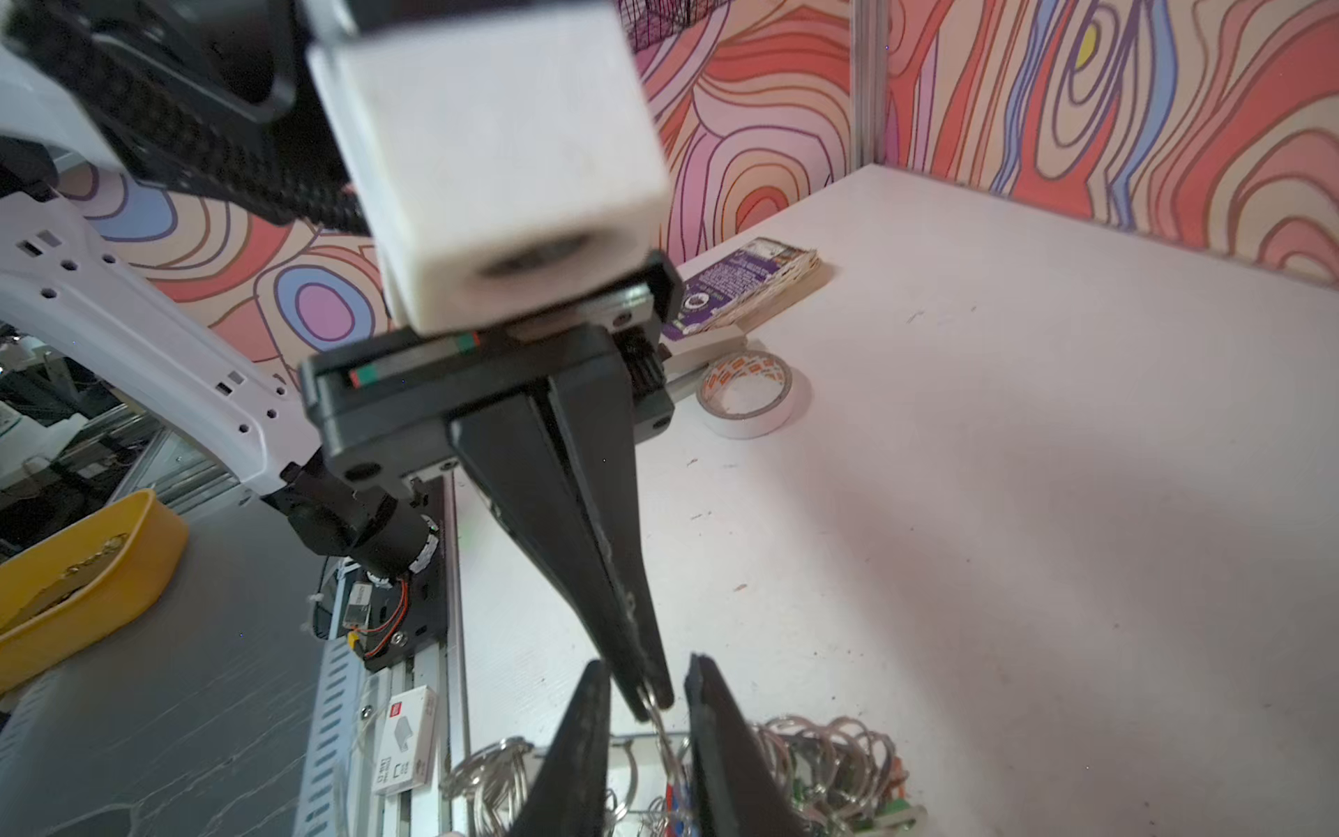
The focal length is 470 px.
[request] Hit the yellow bin at (123, 591) from its left side, as seen in the image: would it move toward the picture's middle?
[reply] yes
[request] If the image centre were the origin and the x-axis pointed left, would the yellow bin at (123, 591)'s x value be positive or negative?
[reply] positive
